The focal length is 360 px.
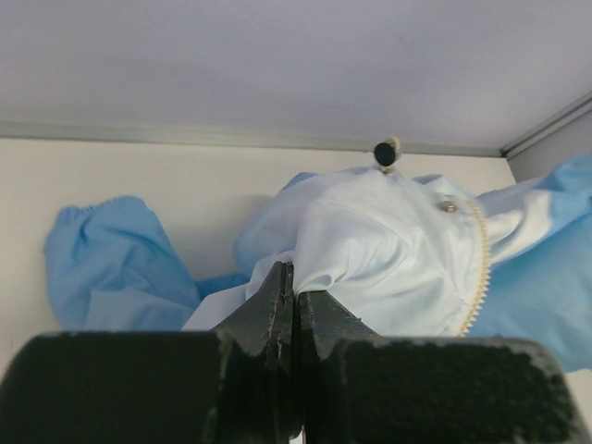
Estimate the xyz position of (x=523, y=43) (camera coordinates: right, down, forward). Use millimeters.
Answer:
(340, -273, 538)

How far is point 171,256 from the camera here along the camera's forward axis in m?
0.473

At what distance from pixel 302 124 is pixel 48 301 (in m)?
0.456

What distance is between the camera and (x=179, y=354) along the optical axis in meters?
0.032

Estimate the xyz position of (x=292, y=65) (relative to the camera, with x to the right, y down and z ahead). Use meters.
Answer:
(-0.005, -0.221, 0.497)

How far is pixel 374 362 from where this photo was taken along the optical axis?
0.104ft

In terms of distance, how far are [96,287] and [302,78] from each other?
39.0 centimetres

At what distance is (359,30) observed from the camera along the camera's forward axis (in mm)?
459

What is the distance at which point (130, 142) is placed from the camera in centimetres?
54.8

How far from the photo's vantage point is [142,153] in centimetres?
54.8

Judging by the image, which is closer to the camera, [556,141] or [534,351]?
[534,351]

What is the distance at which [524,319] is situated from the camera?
0.990 feet

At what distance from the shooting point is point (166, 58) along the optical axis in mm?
447

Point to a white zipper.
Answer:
(477, 268)

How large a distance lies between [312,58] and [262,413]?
50.6 cm

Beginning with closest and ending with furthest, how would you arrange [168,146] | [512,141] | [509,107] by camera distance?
[168,146]
[509,107]
[512,141]

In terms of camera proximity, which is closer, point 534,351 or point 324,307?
point 534,351

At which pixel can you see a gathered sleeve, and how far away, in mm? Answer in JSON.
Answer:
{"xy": [101, 259], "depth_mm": 441}

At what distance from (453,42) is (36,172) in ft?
1.986
